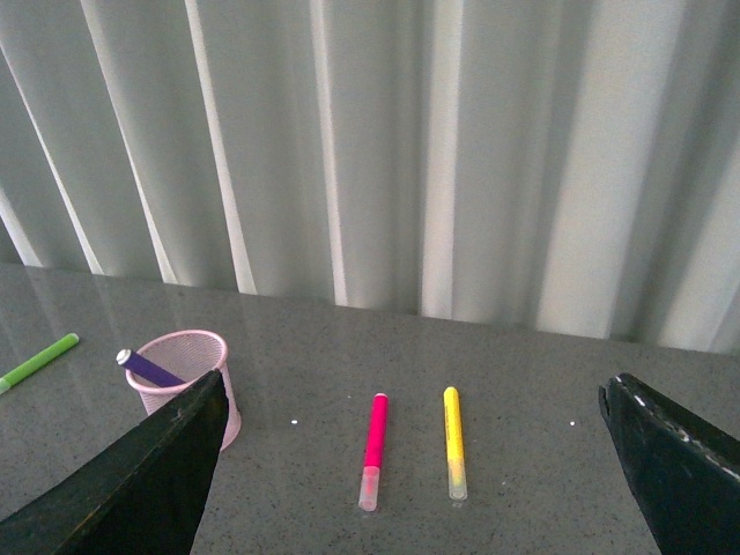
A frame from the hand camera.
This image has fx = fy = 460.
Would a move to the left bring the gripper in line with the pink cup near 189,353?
yep
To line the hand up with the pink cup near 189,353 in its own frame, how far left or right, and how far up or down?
0.199 m left, 0.235 m down
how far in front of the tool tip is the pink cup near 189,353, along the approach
around 0.304 m
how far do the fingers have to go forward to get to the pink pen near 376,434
around 0.245 m
